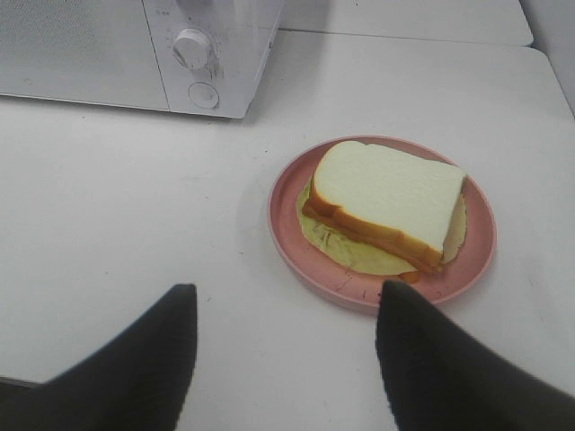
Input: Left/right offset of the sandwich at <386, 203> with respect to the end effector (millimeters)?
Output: 92 millimeters to the right
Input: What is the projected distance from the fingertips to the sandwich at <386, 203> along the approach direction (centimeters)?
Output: roughly 26.4 centimeters
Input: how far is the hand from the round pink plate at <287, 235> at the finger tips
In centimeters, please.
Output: roughly 29.8 centimeters
